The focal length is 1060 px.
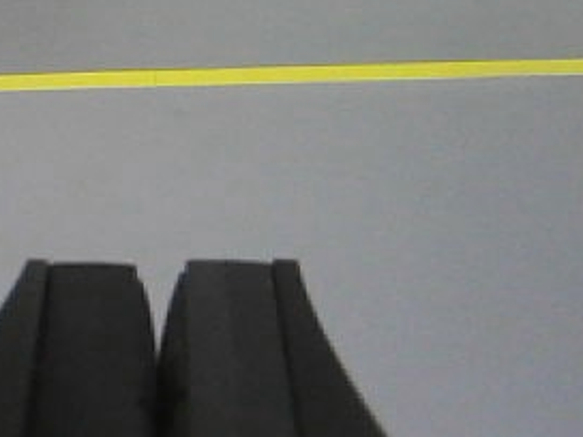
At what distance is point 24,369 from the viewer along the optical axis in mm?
107

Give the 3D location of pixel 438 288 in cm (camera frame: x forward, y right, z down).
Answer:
(142.6, 18.6, 8.6)

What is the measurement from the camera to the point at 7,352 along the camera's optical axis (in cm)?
10.9

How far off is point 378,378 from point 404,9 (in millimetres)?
929

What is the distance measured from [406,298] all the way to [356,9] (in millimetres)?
788

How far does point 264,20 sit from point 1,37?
50.1cm

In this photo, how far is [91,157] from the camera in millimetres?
1629

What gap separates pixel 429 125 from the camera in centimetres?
171.4

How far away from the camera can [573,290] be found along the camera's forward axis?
1.43m

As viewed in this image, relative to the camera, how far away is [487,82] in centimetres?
181.6

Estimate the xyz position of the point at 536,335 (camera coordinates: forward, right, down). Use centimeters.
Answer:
(136.5, 29.3, 13.6)

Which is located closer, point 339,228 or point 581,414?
point 581,414

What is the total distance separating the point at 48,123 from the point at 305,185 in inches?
17.55

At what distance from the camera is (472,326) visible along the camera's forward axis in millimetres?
1375

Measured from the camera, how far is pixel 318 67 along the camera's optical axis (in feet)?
6.07

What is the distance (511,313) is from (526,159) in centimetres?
33.8

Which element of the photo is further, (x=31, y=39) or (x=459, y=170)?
(x=31, y=39)

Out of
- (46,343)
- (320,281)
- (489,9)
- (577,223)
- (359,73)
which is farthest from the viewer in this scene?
(489,9)

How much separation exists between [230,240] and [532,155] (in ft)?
1.63

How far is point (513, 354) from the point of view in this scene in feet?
4.40

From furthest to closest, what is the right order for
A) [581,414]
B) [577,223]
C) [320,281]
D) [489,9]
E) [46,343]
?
1. [489,9]
2. [577,223]
3. [320,281]
4. [581,414]
5. [46,343]

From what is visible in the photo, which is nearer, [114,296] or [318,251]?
[114,296]

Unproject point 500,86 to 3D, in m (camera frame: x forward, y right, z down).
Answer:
(1.810, 0.347, -0.222)
